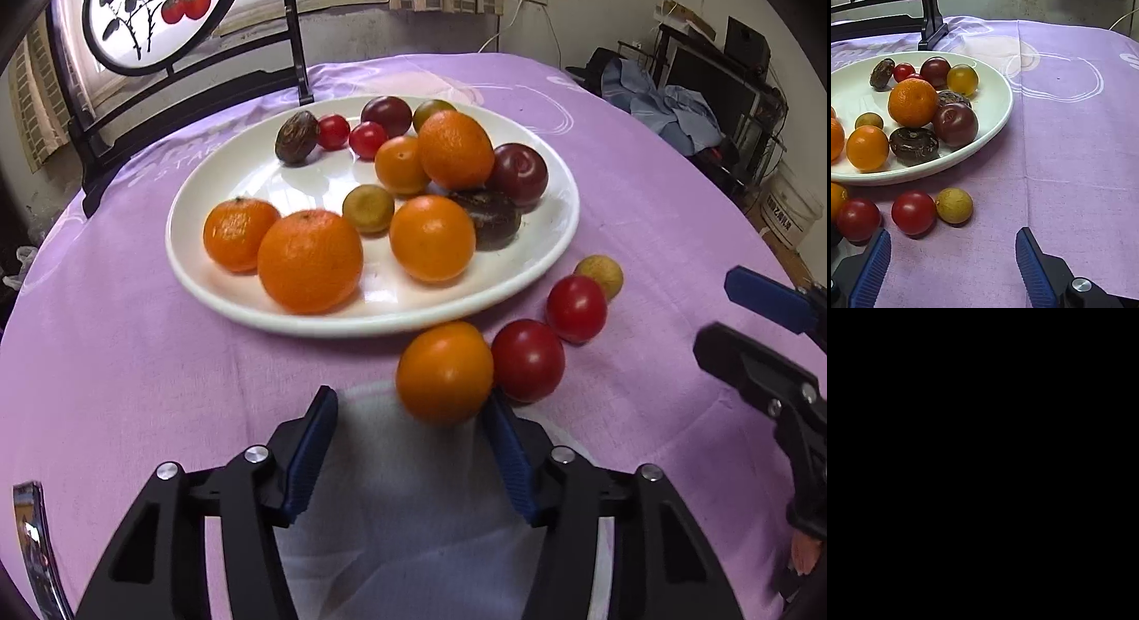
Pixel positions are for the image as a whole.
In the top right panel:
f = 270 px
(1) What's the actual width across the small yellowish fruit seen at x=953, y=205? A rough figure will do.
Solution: 26 mm
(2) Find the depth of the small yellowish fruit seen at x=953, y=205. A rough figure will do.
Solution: About 178 mm from the camera.
